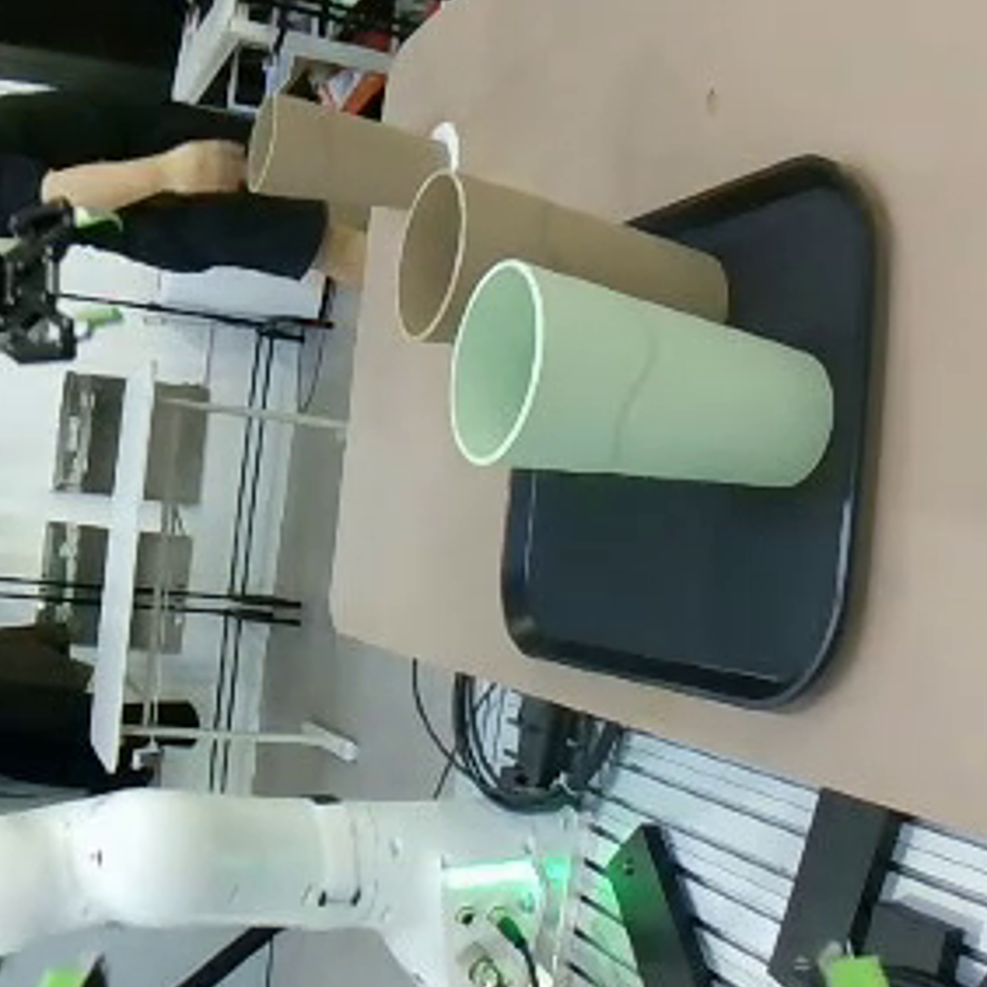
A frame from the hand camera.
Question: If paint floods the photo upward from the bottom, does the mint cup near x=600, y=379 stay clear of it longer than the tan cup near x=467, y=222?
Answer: No.

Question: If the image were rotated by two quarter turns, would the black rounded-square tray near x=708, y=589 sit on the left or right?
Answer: Left.

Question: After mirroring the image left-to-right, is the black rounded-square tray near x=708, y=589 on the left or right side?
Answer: Left.

